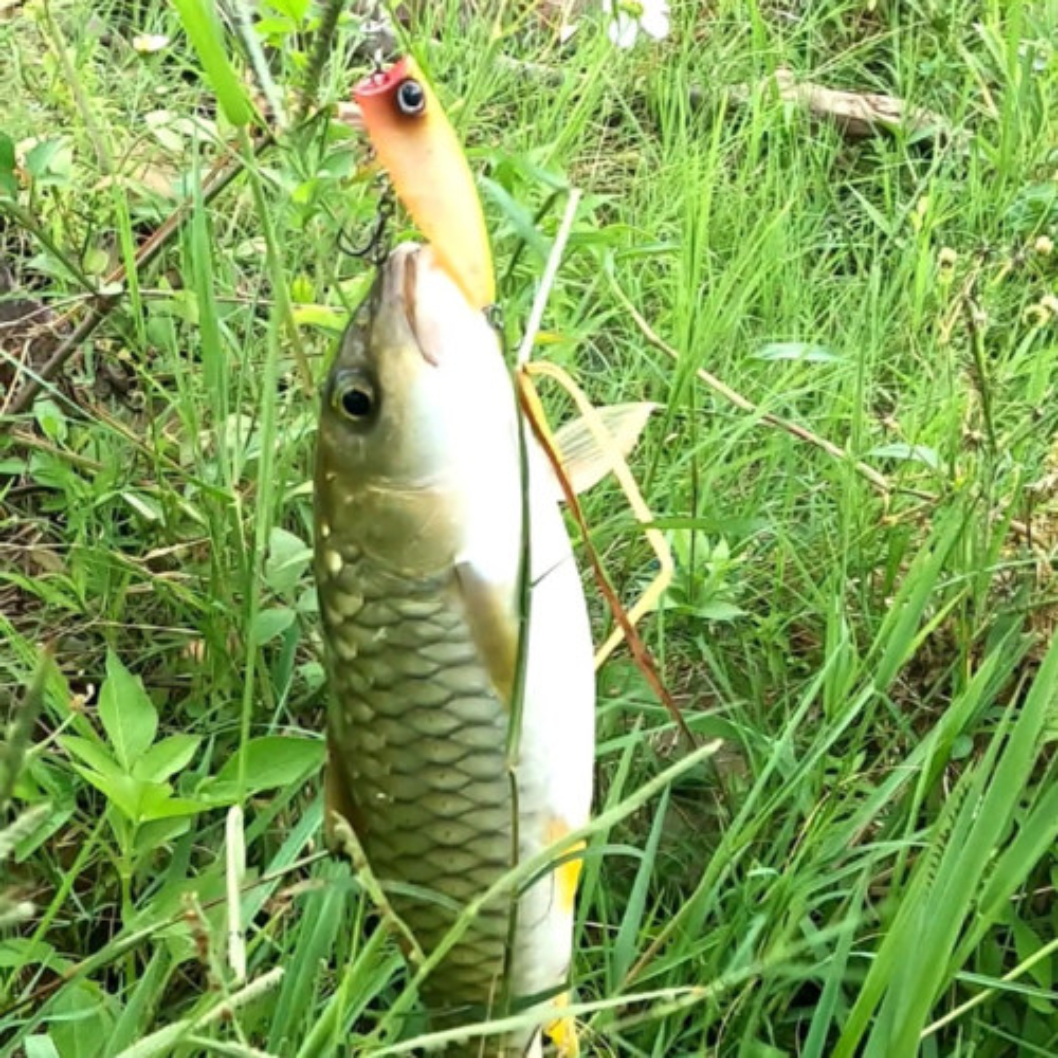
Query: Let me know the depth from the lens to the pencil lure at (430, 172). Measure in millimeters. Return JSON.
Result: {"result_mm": 751}
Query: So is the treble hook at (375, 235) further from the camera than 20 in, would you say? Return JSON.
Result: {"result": true}
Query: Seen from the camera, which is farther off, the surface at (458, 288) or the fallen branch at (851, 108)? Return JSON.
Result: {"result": "fallen branch at (851, 108)"}
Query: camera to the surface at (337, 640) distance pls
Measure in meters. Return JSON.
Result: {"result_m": 0.783}
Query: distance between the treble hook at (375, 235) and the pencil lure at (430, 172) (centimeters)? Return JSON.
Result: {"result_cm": 5.0}
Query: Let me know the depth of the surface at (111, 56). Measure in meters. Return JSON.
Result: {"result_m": 1.681}
